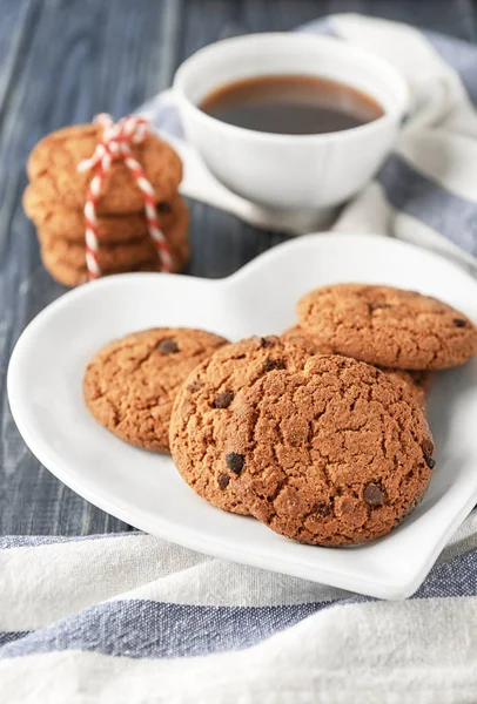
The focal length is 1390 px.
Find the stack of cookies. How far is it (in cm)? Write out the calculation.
Location: (112, 205)
Edge pixels: (29, 183), (186, 231)
Size in the image = √((186 − 29)² + (231 − 183)²) = 164 px
Real size ≈ 6.2 cm
Depth = focal length × real size ÷ size in the image = 1390 × 6.2 ÷ 164 = 52.5 cm
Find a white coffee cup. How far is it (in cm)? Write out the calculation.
Location: (279, 153)
Edge pixels: (175, 99), (396, 136)
Size in the image = √((396 − 175)² + (136 − 99)²) = 224 px
Real size ≈ 8.9 cm
Depth = focal length × real size ÷ size in the image = 1390 × 8.9 ÷ 224 = 55.2 cm
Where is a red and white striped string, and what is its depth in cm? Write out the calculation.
Location: (101, 167)
Edge pixels: (100, 275), (109, 115)
Size in the image = √((109 − 100)² + (275 − 115)²) = 160 px
Real size ≈ 6.0 cm
Depth = focal length × real size ÷ size in the image = 1390 × 6.0 ÷ 160 = 52.1 cm
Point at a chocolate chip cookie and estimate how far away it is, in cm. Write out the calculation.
Location: (328, 452)
Edge pixels: (227, 440), (434, 464)
Size in the image = √((434 − 227)² + (464 − 440)²) = 208 px
Real size ≈ 6.4 cm
Depth = focal length × real size ÷ size in the image = 1390 × 6.4 ÷ 208 = 42.8 cm
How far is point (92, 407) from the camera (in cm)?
46.9
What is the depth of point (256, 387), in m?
0.435
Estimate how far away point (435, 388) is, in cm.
48.0
